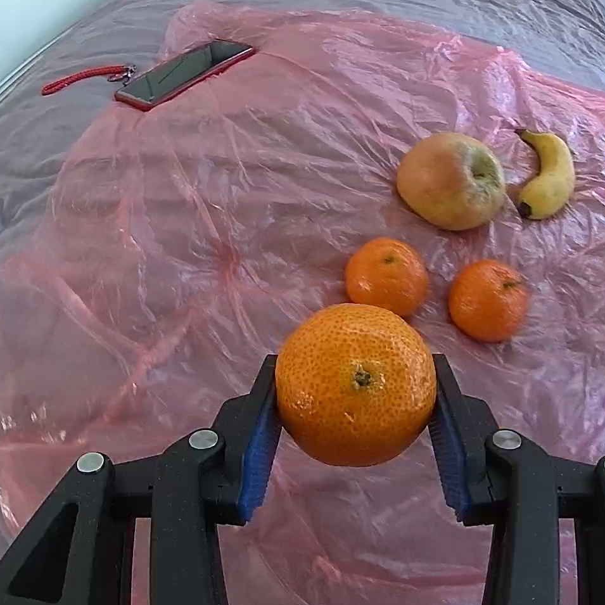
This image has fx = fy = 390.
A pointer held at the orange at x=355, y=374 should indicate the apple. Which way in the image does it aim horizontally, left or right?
right
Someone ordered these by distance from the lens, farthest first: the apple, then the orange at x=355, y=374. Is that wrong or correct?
correct
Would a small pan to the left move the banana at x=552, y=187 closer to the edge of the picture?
yes
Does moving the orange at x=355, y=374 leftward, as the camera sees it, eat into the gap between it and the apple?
no
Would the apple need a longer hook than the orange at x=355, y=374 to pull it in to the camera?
yes
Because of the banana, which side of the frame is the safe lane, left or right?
left
